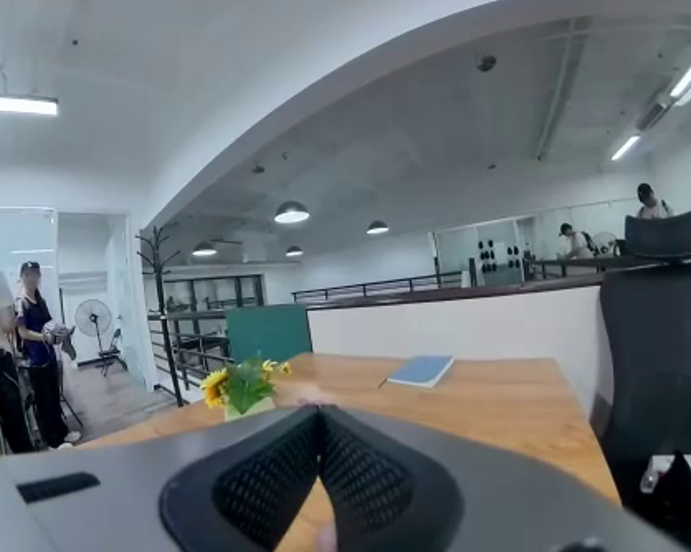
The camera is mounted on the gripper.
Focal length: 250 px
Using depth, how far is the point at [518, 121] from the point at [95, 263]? 26.4 feet
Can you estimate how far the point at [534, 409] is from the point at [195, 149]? 8.6 feet
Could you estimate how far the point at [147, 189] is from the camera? 8.4 feet
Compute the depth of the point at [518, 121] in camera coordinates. 10.9 feet
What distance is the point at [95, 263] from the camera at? 11.5 feet
